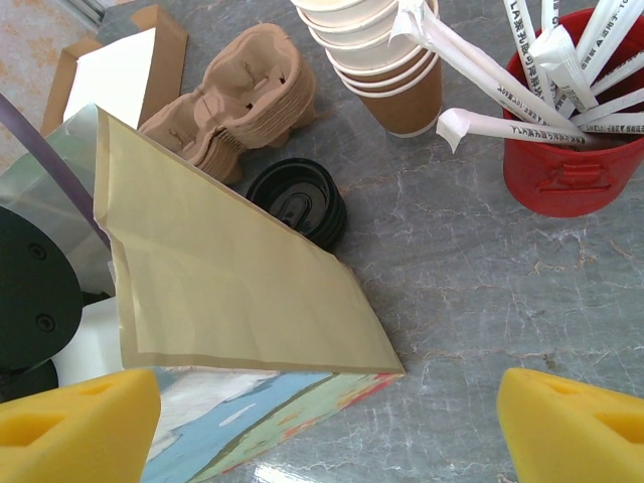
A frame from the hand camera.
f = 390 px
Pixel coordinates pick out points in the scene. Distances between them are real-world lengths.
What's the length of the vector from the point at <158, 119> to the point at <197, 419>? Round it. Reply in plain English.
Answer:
Close to 36 cm.
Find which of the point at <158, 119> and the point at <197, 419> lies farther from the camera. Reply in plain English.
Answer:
I'd go with the point at <158, 119>.
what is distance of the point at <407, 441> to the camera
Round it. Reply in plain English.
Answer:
It's about 32 cm away.
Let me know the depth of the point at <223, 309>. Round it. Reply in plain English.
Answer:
The point at <223, 309> sits about 15 cm away.
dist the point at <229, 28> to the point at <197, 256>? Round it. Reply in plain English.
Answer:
About 51 cm.
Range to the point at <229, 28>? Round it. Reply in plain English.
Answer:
55 cm or so.
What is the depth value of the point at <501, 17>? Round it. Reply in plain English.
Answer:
Roughly 39 cm.
